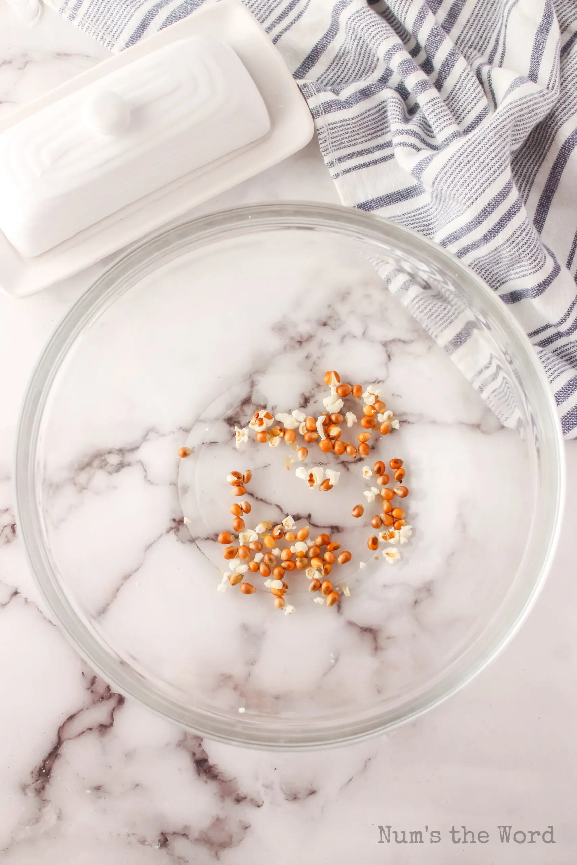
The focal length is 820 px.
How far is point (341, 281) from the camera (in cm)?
42.7
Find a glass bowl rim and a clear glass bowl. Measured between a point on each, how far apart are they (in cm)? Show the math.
Glass bowl rim: pixel (114, 288), depth: about 41.4 cm
Clear glass bowl: pixel (276, 354), depth: about 43.0 cm
Offset in the image plane: about 8.7 cm
Depth offset = 43.0 - 41.4 = 1.6 cm
Straight-line distance = sqrt(offset in the image plane^2 + depth offset^2) = sqrt(8.7^2 + 1.6^2) = 8.8 cm
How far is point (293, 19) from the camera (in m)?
0.41
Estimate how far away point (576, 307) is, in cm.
39.7
